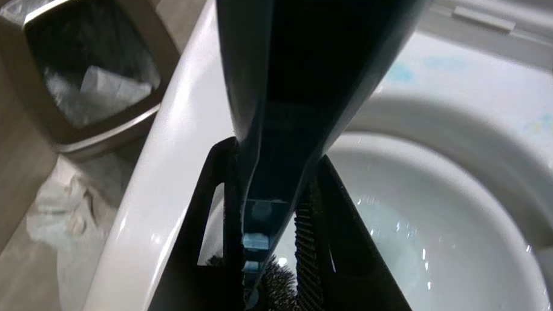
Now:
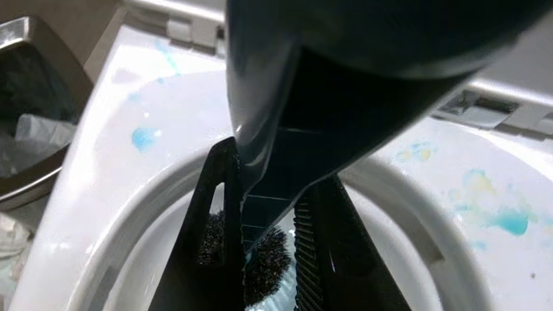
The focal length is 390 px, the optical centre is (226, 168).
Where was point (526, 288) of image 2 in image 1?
out of view
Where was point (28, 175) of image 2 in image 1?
[99, 128]
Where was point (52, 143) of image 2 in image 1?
[118, 98]
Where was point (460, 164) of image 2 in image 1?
out of view
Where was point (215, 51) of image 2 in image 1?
hidden
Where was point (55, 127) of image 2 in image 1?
[120, 83]
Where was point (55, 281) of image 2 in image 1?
[151, 228]
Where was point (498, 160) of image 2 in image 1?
out of view
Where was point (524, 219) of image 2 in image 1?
out of view
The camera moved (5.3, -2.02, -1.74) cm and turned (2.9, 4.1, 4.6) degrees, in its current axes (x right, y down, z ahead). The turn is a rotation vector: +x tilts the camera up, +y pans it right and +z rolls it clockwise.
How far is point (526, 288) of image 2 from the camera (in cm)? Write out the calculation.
In image 1: out of view, so can't triangulate
Depth by eye ≈ 26.6 cm
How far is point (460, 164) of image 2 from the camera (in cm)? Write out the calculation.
In image 1: out of view, so can't triangulate
Depth by eye ≈ 29.7 cm
